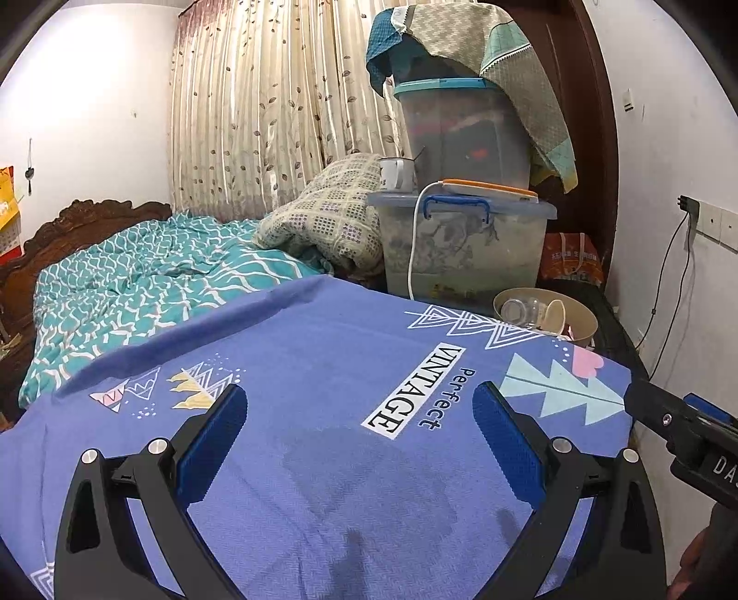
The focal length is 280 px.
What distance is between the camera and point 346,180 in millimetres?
843

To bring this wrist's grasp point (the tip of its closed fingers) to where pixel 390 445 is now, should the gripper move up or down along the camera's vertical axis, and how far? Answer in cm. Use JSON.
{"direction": "down", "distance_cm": 8.0}

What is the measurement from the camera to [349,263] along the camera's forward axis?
812 millimetres

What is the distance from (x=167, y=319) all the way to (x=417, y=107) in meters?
0.76

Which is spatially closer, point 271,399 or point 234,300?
point 271,399

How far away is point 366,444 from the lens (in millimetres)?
225

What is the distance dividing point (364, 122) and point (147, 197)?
6.032 feet

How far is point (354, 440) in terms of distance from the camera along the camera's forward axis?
0.23 meters

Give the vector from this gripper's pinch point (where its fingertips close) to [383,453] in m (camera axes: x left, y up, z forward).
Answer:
(-0.018, -0.084, 0.083)

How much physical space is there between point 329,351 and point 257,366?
0.333ft

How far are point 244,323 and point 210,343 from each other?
73 millimetres

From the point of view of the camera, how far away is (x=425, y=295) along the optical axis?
72.5cm

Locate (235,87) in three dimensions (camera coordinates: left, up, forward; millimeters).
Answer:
(840, 1462, 1291)

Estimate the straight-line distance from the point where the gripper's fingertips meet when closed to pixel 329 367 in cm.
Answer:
21.6

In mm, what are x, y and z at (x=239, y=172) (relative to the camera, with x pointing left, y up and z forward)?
(790, 881, 1538)

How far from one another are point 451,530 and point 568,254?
1335mm

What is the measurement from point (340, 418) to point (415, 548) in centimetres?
14.5

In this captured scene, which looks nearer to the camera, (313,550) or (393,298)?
(313,550)

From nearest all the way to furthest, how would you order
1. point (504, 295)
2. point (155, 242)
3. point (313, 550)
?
point (313, 550) → point (504, 295) → point (155, 242)

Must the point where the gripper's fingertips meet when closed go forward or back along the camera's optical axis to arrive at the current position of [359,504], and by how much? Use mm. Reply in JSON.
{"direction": "forward", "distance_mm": 40}

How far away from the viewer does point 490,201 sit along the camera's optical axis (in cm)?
52.3

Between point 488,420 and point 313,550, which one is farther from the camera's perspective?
point 313,550

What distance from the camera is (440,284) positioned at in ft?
2.26

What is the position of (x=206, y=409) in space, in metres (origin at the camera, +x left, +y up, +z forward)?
(0.179, -0.114, 0.277)

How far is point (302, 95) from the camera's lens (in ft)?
3.87

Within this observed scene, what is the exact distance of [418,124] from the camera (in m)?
0.58

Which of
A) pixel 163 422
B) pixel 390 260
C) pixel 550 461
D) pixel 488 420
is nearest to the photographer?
pixel 550 461
